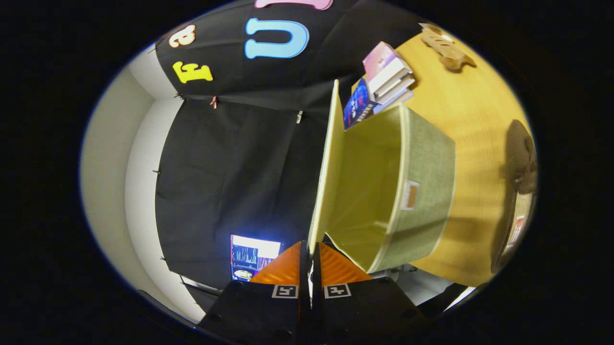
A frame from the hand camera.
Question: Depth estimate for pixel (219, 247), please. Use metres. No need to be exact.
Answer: Approximately 0.89 metres

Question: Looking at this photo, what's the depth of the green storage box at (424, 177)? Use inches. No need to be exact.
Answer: Approximately 6 inches

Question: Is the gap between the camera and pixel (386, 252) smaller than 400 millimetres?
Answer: Yes

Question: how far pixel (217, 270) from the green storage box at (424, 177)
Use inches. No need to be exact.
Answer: Approximately 55 inches

